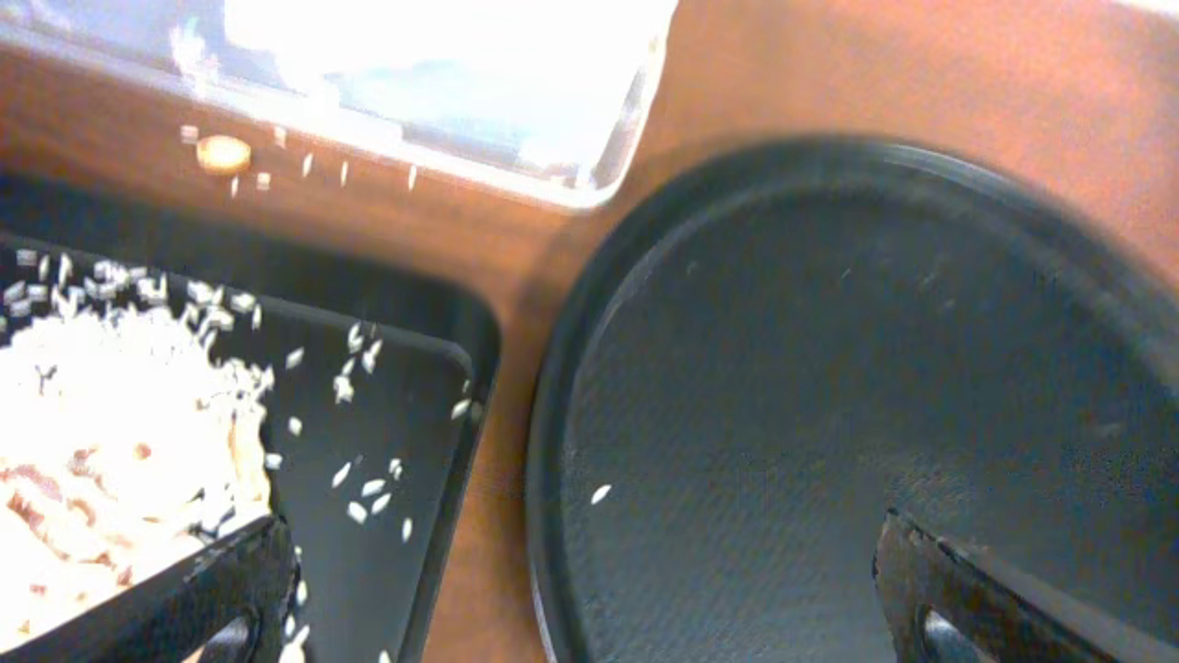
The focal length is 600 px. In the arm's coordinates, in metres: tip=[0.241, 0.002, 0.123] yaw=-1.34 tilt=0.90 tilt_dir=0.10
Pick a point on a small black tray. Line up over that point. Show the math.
Small black tray: pixel (321, 291)
Spot straight below the gripper: (528, 579)
Offset right in the picture ≈ -0.091 m
Offset up in the picture ≈ 0.109 m
Picture right, in the arm's axes = (cos(yaw), sin(yaw)) = (cos(-1.34), sin(-1.34)) = (0.229, -0.973)
Picture up, in the arm's axes = (-sin(yaw), cos(yaw)) = (0.973, 0.229)
Move = offset right · picture right + offset up · picture up = -0.091 · (0.229, -0.973) + 0.109 · (0.973, 0.229) = (0.085, 0.114) m
Goal = tip + move = (0.241, 0.002) + (0.085, 0.114) = (0.326, 0.116) m
Length of the move = √(0.085² + 0.114²) = 0.142 m
Already lined up (within 0.02 m)? 0.142 ≥ 0.02, so no
